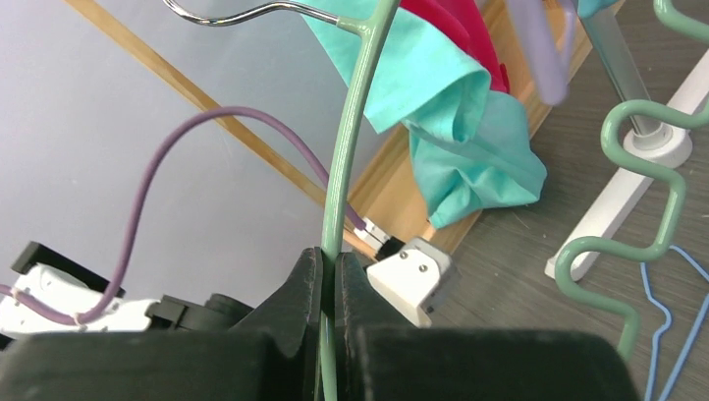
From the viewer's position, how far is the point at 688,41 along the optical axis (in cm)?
53.9

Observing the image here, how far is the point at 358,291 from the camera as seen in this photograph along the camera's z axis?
0.336 ft

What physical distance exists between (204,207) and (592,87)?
23.57 inches

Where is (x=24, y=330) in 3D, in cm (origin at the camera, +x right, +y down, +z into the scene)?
(-26.4, 10.4, 32.2)

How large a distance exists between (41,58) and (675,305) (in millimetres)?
756

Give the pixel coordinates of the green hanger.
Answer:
[347, 145]

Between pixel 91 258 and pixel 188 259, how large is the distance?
0.14 metres

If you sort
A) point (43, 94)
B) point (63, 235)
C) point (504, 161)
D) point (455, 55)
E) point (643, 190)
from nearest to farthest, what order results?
point (455, 55)
point (504, 161)
point (643, 190)
point (43, 94)
point (63, 235)

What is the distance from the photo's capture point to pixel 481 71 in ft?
1.02

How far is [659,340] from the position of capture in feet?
1.26

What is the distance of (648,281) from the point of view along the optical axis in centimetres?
41.5

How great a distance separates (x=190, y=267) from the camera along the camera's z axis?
0.69 m

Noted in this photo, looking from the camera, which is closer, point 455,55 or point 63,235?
point 455,55

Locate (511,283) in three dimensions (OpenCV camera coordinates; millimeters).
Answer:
(186, 99, 512)

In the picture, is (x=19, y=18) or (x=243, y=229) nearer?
(x=19, y=18)

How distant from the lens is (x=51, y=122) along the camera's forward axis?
54.9 centimetres

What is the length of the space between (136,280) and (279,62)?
1.360 ft

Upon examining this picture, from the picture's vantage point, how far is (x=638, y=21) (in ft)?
2.01
